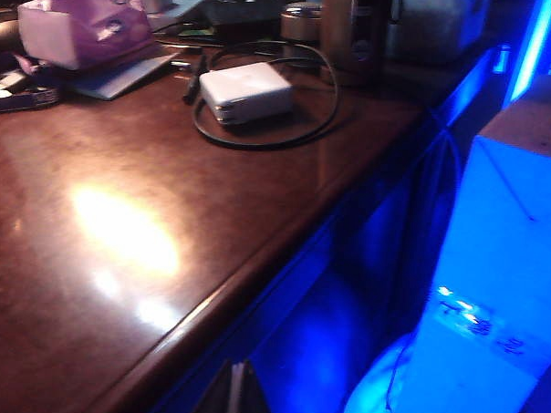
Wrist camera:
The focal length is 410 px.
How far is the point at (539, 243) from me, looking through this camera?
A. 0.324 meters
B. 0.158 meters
A

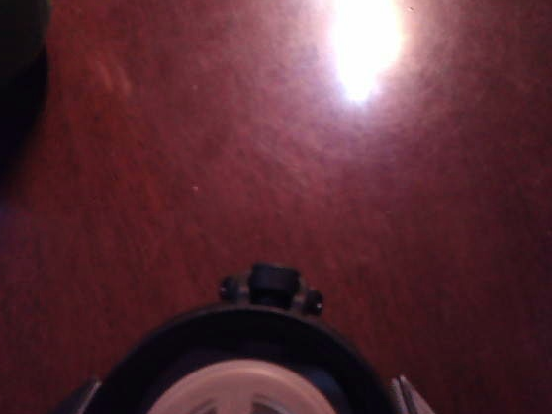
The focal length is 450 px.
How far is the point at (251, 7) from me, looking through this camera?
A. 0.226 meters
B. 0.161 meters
B

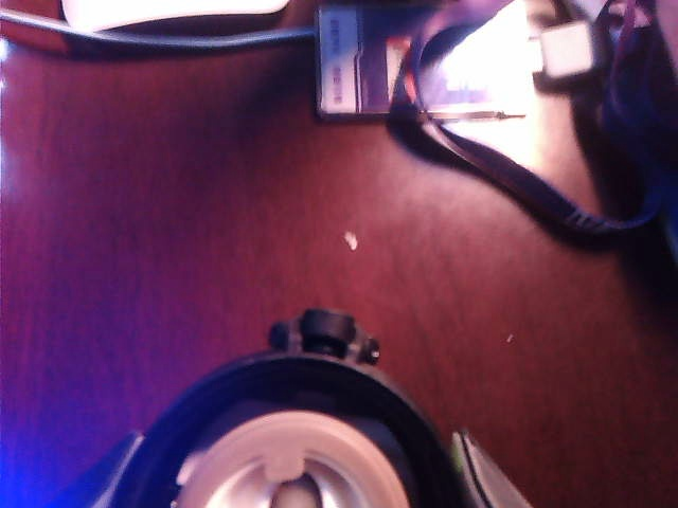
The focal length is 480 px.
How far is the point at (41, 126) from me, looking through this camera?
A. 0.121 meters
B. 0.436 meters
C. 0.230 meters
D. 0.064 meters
C

